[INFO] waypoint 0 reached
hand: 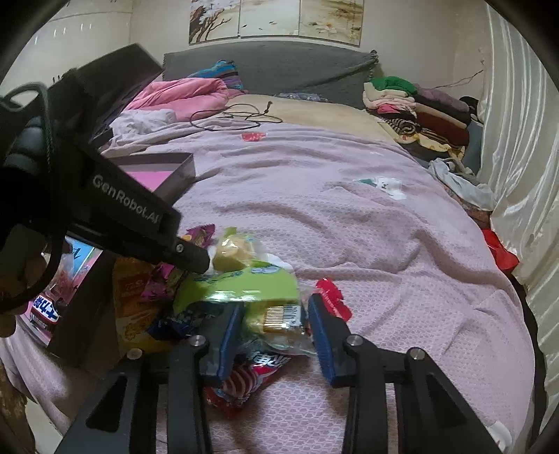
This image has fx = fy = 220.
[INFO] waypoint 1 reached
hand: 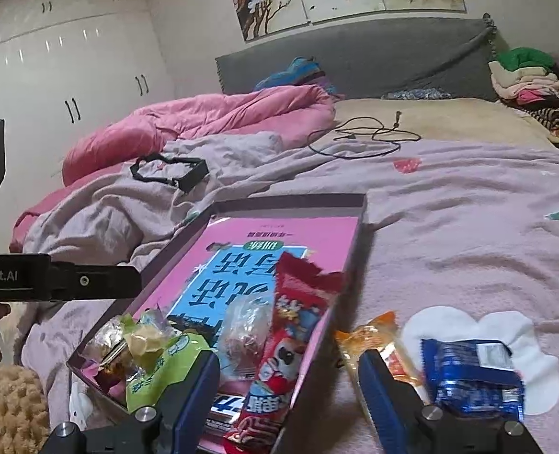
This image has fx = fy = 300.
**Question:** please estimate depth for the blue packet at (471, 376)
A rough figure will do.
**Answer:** 12 cm

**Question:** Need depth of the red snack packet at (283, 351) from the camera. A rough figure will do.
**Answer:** 13 cm

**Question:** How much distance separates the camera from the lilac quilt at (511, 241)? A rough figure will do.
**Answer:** 23 cm

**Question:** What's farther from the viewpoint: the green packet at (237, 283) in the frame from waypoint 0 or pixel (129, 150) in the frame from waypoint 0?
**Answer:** pixel (129, 150) in the frame from waypoint 0

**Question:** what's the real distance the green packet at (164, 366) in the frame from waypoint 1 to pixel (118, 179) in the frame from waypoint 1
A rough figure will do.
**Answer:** 45 cm

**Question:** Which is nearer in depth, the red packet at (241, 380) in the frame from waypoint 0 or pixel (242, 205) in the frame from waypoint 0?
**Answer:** the red packet at (241, 380) in the frame from waypoint 0

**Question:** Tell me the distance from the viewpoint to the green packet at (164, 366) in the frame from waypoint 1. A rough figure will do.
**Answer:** 16 cm

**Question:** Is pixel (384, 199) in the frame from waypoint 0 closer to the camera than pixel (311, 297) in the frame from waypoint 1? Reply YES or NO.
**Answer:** NO

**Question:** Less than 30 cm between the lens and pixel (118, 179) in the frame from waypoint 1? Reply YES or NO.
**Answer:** NO

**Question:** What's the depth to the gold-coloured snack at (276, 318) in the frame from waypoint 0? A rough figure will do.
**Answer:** 10 cm

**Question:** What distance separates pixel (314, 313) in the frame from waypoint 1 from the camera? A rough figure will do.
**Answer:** 14 cm

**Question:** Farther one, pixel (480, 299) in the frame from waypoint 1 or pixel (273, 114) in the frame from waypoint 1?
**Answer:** pixel (273, 114) in the frame from waypoint 1

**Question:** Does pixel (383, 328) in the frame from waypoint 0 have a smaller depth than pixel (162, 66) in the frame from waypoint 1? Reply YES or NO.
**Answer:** YES

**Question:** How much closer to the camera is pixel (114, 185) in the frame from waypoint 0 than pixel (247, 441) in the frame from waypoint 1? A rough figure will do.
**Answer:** 6 cm

